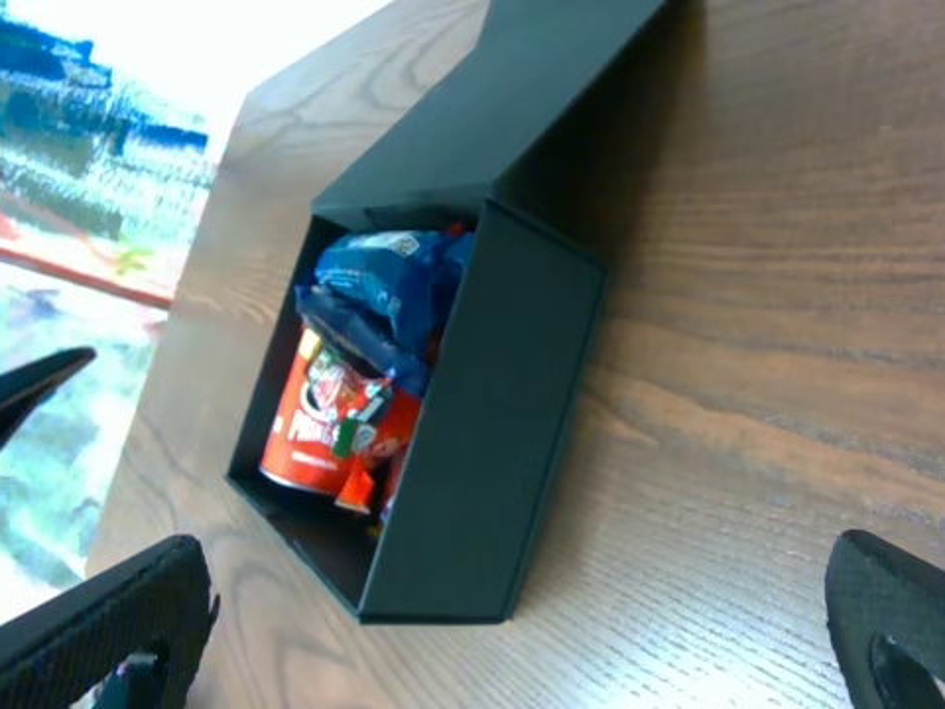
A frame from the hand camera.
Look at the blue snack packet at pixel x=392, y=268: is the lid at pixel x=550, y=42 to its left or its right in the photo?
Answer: right
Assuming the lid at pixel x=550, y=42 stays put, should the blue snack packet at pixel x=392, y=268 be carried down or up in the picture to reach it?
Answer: up
